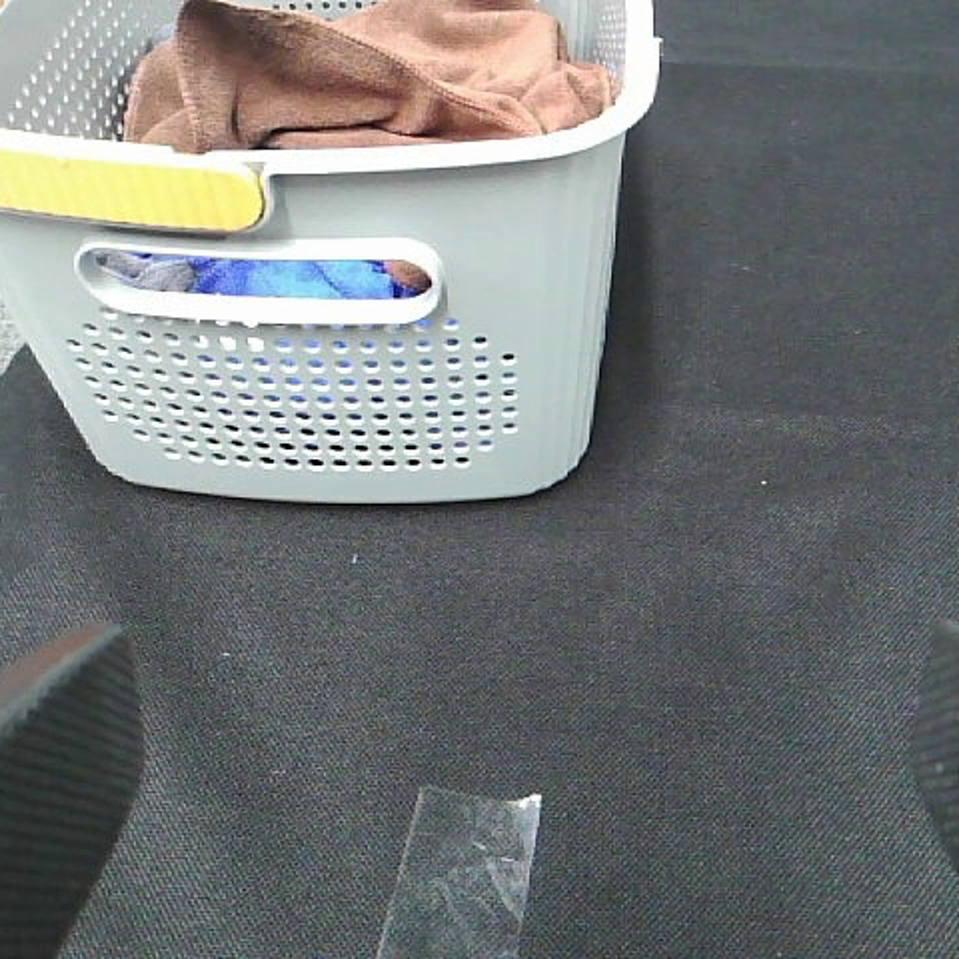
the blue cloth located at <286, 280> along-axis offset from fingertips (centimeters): 26.8
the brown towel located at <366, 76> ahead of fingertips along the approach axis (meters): 0.405
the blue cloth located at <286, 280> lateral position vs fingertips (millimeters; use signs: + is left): +88
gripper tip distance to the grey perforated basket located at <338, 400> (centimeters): 27.1
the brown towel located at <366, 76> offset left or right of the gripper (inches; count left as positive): +2.9
